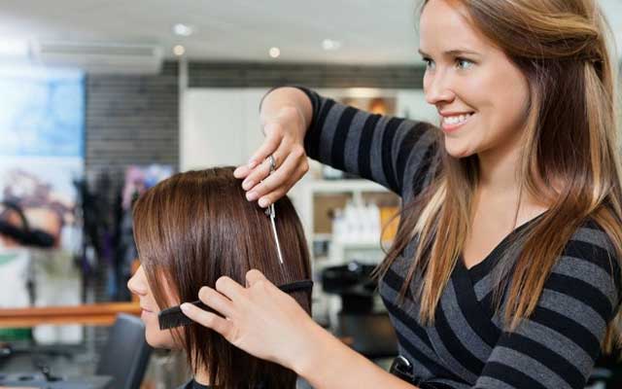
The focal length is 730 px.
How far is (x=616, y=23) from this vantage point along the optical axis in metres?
5.36

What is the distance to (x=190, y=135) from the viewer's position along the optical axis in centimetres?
624

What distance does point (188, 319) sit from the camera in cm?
94

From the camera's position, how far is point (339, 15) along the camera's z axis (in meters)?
5.08

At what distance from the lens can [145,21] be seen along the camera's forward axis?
528 cm

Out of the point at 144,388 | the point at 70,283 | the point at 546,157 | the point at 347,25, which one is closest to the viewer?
the point at 546,157

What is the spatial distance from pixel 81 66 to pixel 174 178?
5455 millimetres

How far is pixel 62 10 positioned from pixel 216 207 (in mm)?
4264

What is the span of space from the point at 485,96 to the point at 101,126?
6.06m

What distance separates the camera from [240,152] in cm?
633

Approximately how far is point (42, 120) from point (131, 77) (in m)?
0.90

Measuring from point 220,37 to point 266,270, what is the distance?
4871mm

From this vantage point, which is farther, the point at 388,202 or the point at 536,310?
the point at 388,202

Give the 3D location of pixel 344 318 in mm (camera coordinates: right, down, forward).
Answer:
(171, 633, 3732)

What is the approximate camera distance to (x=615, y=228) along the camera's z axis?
96 cm

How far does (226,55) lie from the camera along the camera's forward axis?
6.52 m

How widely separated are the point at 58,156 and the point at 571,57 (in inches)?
242

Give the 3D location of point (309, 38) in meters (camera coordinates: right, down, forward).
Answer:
(-0.01, -1.25, 5.86)

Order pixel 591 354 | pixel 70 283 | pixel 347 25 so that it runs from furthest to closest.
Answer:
1. pixel 70 283
2. pixel 347 25
3. pixel 591 354

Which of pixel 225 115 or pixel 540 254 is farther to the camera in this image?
pixel 225 115

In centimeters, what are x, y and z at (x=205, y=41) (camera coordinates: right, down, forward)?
(-86, -125, 594)

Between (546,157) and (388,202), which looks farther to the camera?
(388,202)

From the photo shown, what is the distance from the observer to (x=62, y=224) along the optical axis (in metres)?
6.40
